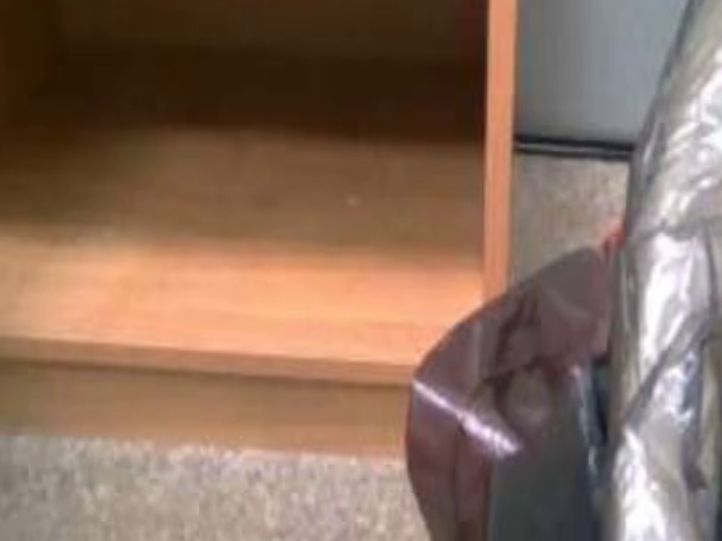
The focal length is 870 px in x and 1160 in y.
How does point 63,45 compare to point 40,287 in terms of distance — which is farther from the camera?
point 63,45

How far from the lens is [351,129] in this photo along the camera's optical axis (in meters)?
0.680

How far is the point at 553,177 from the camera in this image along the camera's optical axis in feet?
2.454

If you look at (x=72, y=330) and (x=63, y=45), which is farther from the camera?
(x=63, y=45)

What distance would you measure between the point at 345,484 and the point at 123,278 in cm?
16.4

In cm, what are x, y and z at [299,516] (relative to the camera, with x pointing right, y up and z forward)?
(-3.4, -10.8, 51.9)

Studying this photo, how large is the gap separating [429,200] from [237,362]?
0.166 m

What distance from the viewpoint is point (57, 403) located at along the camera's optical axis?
566 millimetres

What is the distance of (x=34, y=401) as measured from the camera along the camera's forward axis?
22.37 inches

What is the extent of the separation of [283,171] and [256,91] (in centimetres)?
9.4

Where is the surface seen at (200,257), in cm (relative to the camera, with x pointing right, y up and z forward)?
(-9.6, 0.4, 58.4)

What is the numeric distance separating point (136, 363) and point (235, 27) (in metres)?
0.294

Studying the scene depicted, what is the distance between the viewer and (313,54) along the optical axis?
0.759 meters

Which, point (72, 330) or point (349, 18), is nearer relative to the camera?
point (72, 330)

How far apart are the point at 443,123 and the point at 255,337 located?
0.226 meters

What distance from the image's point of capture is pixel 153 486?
54.4 cm

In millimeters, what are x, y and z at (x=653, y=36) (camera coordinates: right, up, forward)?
(239, 144, 706)

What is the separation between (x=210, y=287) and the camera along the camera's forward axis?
22.11 inches

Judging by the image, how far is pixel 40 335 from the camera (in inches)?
21.28

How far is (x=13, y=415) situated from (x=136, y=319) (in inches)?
3.68

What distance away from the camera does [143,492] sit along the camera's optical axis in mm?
541
